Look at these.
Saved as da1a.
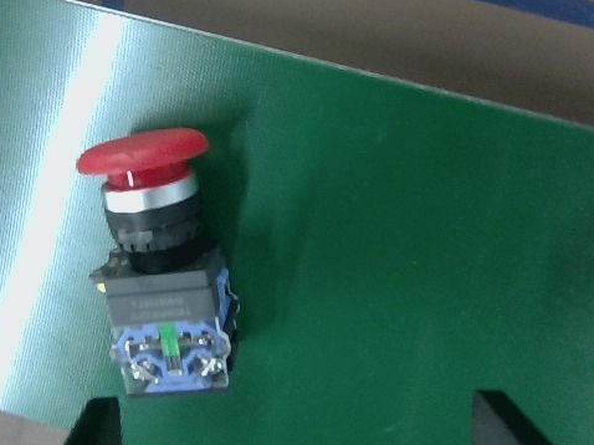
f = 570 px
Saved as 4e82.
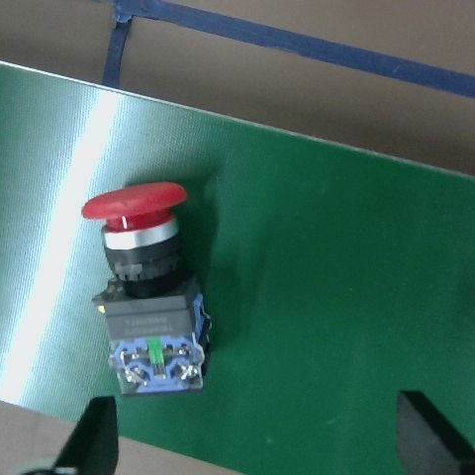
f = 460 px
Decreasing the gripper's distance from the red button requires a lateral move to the left.
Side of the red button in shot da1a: left.
